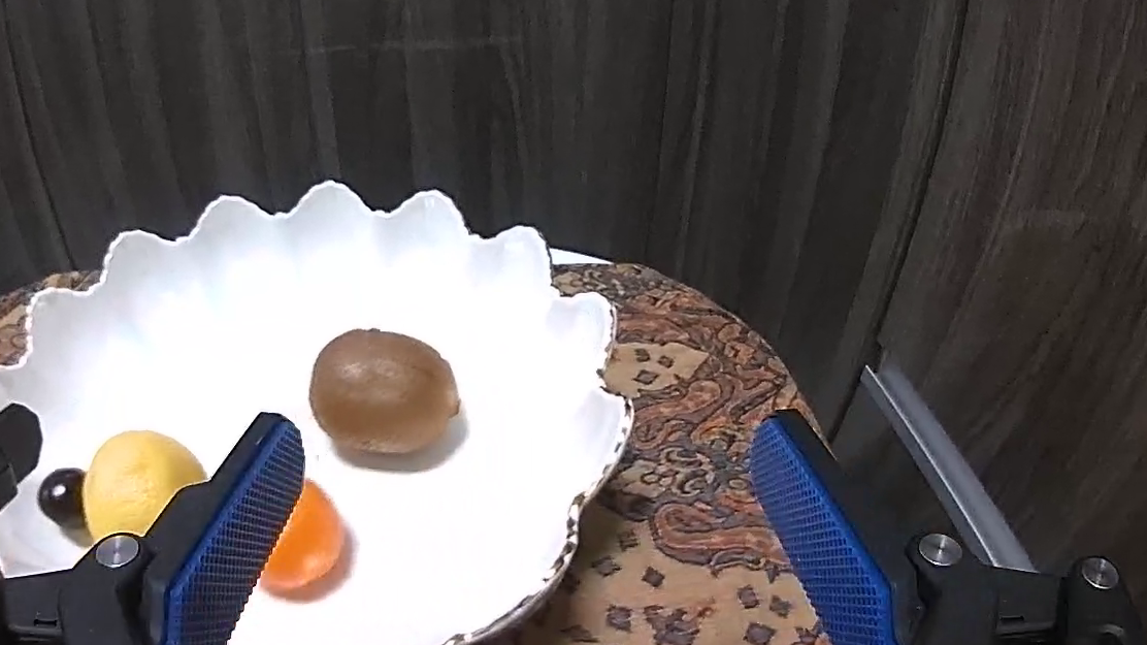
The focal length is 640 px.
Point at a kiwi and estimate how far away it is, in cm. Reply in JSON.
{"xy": [385, 390], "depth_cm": 24.5}
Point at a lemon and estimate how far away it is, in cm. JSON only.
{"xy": [136, 480], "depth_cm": 18.5}
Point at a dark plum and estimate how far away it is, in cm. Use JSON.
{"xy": [61, 495], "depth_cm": 18.9}
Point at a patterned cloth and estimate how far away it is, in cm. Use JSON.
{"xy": [723, 563], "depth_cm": 22.2}
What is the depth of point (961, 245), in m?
0.31
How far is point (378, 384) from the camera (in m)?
0.25
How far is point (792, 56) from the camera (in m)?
0.49
